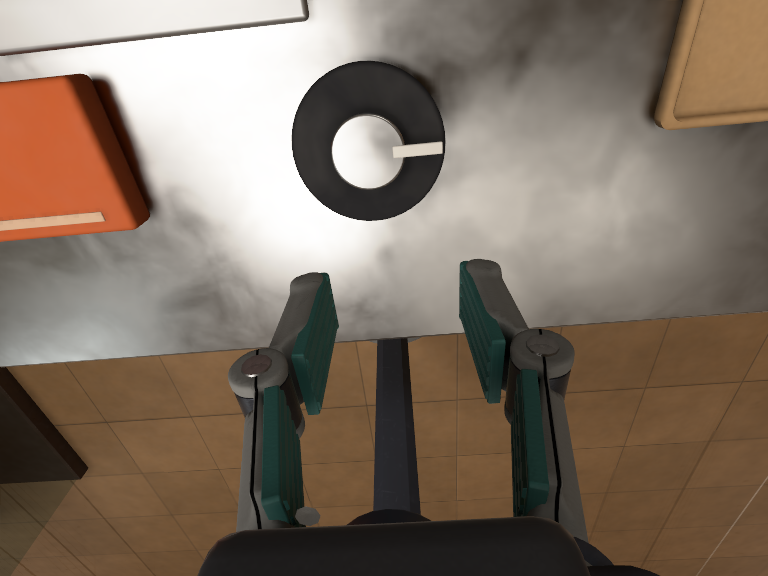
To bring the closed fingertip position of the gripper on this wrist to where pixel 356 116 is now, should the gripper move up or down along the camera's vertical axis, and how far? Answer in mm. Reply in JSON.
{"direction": "up", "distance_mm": 122}

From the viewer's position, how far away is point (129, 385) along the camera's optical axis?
161.5 centimetres

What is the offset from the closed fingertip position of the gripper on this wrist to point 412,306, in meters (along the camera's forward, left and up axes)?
(0.253, -0.023, -0.008)

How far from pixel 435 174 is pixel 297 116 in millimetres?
104

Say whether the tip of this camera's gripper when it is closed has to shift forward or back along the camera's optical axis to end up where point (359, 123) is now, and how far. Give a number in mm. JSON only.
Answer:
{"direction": "forward", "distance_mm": 127}

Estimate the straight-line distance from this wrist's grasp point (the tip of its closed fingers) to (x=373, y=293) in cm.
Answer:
24.6

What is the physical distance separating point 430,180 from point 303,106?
10.2cm

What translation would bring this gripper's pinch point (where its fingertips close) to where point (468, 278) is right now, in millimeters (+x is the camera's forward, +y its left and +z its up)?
(-6, -23, 13)

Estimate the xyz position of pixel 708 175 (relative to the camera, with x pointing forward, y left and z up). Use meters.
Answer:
(0.320, -0.261, 0.090)

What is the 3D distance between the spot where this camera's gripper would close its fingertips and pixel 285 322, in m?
0.038

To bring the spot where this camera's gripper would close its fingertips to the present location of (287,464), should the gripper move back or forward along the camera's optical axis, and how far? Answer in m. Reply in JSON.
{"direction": "back", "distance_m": 0.053}

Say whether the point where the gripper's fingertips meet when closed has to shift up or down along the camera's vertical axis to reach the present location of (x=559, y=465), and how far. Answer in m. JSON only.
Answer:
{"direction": "down", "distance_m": 0.023}

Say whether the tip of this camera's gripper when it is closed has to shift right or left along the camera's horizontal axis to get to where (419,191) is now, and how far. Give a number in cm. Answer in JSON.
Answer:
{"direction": "right", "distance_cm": 2.2}

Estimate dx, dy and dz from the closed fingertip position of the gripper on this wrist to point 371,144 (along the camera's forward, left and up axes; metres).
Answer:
(0.135, 0.013, 0.107)

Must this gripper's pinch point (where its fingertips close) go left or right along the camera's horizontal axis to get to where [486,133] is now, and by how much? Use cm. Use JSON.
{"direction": "right", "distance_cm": 7.3}

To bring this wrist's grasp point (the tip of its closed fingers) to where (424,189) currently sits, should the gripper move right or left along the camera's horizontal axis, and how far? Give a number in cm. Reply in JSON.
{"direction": "right", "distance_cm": 2.6}

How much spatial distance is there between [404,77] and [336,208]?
0.335ft

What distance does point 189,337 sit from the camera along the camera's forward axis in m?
0.410

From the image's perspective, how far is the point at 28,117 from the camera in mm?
271

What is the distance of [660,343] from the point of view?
149.4 centimetres
